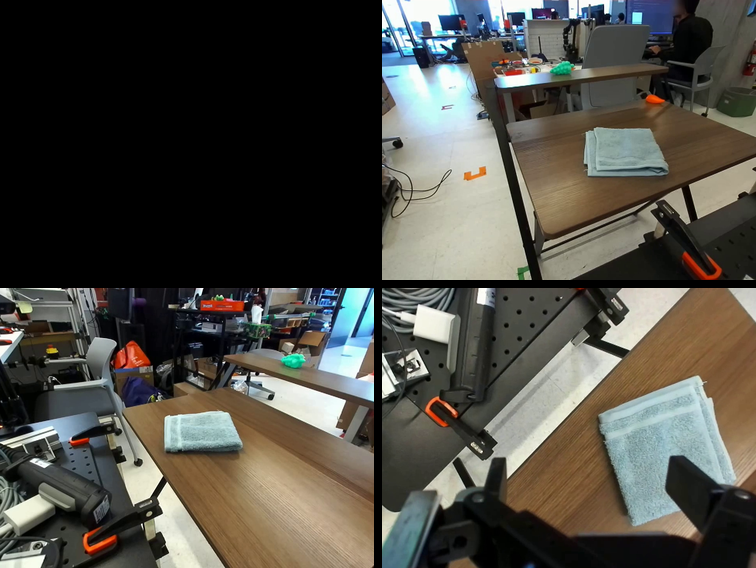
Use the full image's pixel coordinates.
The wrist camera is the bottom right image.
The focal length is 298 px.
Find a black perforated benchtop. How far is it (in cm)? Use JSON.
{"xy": [539, 341], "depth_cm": 42.8}
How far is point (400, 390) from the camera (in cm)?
39.0
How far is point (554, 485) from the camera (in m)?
0.46
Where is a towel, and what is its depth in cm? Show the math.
Location: (656, 458)
Opposite edges: (614, 469), (719, 432)
Size in the image = √((719 − 614)² + (469 − 432)²) = 111 px
Physical size ≈ 18.2 cm
Depth = focal length × physical size ÷ size in the image = 298 × 18.2 ÷ 111 = 48.9 cm
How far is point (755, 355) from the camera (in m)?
0.47
